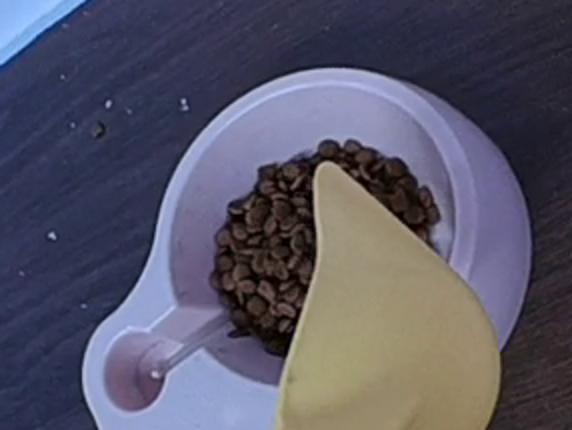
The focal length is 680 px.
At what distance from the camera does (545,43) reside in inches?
11.50

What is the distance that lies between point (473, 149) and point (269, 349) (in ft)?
0.376

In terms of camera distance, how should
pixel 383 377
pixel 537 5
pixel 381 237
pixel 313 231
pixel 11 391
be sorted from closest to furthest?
pixel 383 377 < pixel 381 237 < pixel 313 231 < pixel 537 5 < pixel 11 391

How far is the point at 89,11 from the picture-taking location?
1.449ft

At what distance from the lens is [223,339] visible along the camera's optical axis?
0.915ft

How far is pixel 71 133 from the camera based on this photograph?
412mm

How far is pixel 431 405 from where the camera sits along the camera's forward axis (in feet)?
0.417

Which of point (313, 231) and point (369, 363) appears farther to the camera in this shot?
point (313, 231)

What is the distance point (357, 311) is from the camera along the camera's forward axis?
13.2cm

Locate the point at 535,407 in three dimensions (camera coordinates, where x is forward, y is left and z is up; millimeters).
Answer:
(250, -99, -75)

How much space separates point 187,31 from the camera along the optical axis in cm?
39.2

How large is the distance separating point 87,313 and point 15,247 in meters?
0.082

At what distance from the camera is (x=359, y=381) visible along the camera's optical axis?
4.75 inches

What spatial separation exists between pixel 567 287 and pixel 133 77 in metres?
0.274

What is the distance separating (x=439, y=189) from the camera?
25.7cm

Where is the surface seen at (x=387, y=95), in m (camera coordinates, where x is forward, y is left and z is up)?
(0.262, -0.039, 0.047)

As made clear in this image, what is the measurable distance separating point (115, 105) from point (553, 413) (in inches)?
11.72

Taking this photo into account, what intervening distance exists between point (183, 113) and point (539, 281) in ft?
0.693

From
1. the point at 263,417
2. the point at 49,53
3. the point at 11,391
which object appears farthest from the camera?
the point at 49,53

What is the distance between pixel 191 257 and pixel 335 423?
185 mm

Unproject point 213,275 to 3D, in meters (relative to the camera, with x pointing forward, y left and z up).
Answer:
(0.291, 0.031, -0.026)

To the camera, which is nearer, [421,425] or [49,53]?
[421,425]

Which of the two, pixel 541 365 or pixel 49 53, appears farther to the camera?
pixel 49 53
